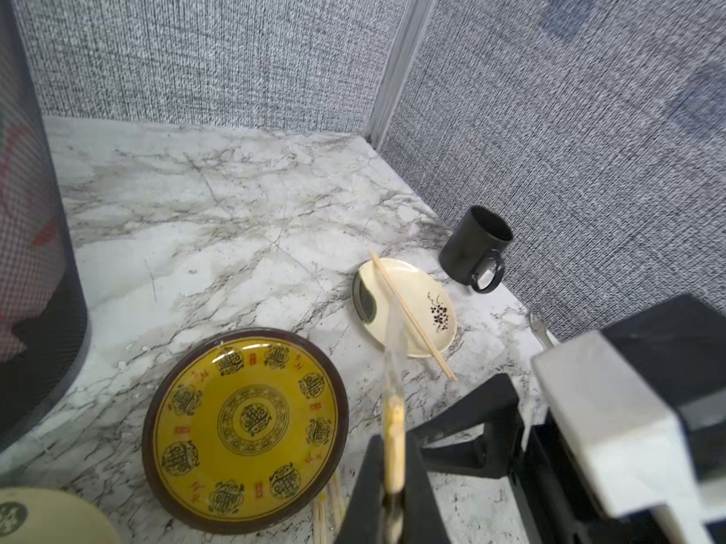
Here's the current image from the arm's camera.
> Tell me if the spot at (666, 452) is nearer to the camera than 14 centimetres. Write 1 for yes and 0 for no.
1
> Tell me how far into the scene the spot at (193, 329) sits, measured from the camera. Use centimetres.
Roughly 28.7 centimetres from the viewpoint.
> In three-dimensional space, how far apart are the spot at (228, 91) and the spot at (666, 452)? Use centimetres.
Roughly 62.0 centimetres in a straight line.
> Say the depth of the spot at (124, 386). Use centimetres.
It's 24.2 centimetres away.
> Which is nearer in depth, the spot at (101, 339) or the spot at (228, 91)?
Should be the spot at (101, 339).
> What's the distance from my viewpoint to the spot at (251, 91)? Use centimetres.
53.8 centimetres or so.
> How far away from the viewer does the spot at (288, 168) sit? Use centimetres.
The spot at (288, 168) sits about 50.8 centimetres away.
